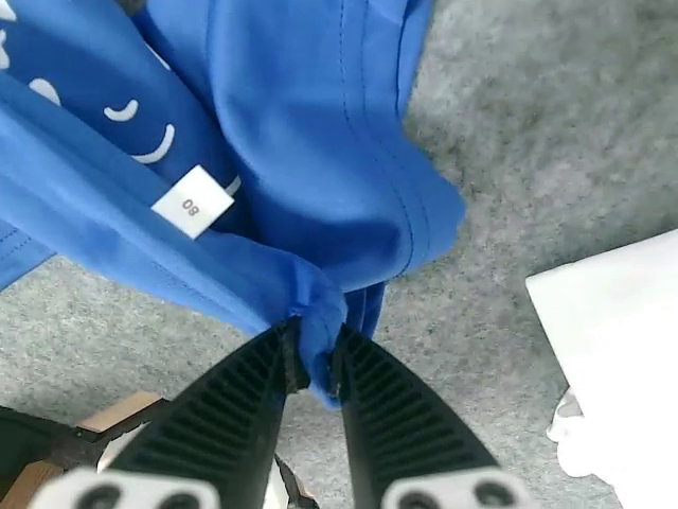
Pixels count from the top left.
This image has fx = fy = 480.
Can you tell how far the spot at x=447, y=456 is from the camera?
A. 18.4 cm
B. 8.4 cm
B
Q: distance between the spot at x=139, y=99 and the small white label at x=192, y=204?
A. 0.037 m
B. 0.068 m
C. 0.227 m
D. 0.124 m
A
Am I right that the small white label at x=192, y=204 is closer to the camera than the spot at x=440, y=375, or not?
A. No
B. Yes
B
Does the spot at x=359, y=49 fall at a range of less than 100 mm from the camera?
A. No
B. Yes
A
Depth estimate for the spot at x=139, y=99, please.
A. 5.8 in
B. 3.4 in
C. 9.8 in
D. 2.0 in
A
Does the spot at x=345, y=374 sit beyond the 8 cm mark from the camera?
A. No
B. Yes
B
